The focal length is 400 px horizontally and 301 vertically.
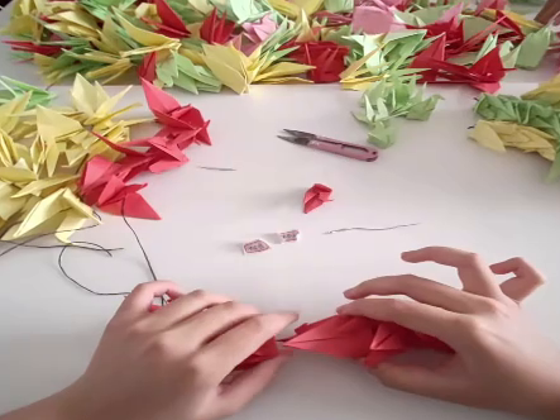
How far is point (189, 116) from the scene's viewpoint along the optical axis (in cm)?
41.4

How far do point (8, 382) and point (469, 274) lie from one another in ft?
0.953

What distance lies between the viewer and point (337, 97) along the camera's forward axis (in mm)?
469

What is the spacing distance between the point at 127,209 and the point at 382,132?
0.259 metres

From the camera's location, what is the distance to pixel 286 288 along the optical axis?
283 millimetres

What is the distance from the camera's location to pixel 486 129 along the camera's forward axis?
0.394m

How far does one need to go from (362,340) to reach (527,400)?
0.304ft

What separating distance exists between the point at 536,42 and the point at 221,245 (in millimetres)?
519

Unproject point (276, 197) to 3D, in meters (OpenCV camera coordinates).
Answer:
(-0.002, -0.014, 0.363)

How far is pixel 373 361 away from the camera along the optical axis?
226 mm

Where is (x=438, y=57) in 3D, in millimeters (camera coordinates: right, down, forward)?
(187, -237, 483)

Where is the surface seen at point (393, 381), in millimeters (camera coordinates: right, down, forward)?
(66, 132, 225)

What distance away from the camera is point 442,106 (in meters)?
0.458

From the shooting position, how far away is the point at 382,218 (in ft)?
1.129

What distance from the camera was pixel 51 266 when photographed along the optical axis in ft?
1.019

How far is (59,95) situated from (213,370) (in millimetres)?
466

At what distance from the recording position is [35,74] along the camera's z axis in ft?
1.675

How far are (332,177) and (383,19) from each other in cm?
31.3
